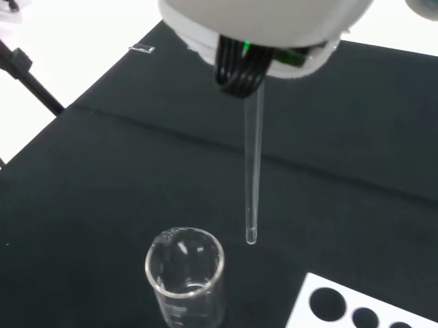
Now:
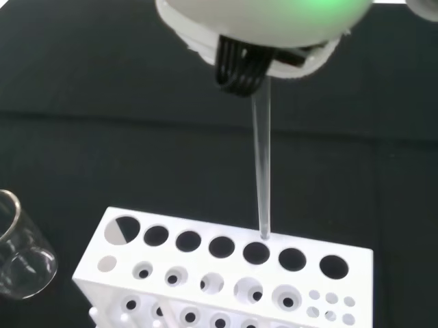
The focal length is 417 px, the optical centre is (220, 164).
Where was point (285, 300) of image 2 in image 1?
out of view
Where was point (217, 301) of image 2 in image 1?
out of view
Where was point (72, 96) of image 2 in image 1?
[233, 128]
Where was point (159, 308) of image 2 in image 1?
out of view
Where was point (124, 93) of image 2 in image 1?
[285, 133]
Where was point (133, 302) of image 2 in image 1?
out of view
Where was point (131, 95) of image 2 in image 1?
[292, 137]
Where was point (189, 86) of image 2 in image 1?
[354, 138]
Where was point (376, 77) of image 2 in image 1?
out of view
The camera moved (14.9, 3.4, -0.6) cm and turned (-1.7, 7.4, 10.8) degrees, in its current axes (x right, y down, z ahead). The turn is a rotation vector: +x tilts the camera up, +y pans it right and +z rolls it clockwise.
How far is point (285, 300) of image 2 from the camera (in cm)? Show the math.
Same point in image 1: out of view, so can't triangulate
Estimated depth ≈ 39.8 cm
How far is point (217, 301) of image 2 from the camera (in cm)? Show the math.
Same point in image 1: out of view, so can't triangulate
Estimated depth ≈ 31.3 cm
